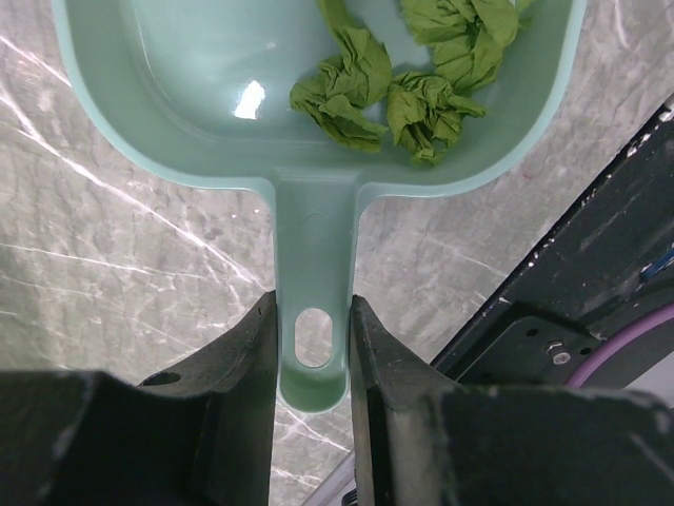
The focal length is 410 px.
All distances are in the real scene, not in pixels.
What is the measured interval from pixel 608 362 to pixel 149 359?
27.7 cm

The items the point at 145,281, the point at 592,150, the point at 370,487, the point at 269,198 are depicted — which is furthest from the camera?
the point at 145,281

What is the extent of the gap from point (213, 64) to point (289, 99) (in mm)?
28

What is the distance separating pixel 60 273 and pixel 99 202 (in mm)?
50

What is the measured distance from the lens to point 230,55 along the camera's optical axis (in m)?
0.14

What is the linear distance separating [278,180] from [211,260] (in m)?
0.09

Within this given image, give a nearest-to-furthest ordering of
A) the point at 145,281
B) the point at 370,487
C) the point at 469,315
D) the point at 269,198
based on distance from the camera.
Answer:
the point at 370,487, the point at 269,198, the point at 145,281, the point at 469,315

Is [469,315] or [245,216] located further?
[469,315]

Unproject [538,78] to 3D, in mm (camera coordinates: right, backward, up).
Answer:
(58, -116, 50)

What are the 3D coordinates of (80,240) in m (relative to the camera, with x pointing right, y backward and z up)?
(-0.118, -0.188, 0.007)

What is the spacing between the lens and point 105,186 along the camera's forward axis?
173 mm

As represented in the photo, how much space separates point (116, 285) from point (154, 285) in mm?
19

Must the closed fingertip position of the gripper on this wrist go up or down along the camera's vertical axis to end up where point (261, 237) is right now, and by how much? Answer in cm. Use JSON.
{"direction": "up", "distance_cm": 2.6}

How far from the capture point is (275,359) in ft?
0.40

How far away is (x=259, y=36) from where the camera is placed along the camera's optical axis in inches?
5.34

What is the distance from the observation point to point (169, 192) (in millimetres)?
176

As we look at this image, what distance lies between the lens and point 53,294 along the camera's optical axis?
0.21 m

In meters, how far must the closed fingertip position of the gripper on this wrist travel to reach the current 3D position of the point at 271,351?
0.04

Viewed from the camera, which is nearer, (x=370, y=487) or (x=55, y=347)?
(x=370, y=487)

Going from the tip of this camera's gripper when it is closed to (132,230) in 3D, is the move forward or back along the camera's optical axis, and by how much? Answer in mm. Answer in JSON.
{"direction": "forward", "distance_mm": 37}

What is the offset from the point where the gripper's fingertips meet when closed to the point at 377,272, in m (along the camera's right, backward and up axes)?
(0.027, -0.058, 0.009)

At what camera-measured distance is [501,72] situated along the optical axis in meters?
0.13

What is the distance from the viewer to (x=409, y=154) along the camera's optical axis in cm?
13.2

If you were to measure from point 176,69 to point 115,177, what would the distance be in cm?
5.8

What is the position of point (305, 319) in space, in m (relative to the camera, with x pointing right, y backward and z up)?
(-0.016, -0.225, -0.035)

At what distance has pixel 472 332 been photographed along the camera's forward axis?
236mm

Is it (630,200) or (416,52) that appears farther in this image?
(630,200)
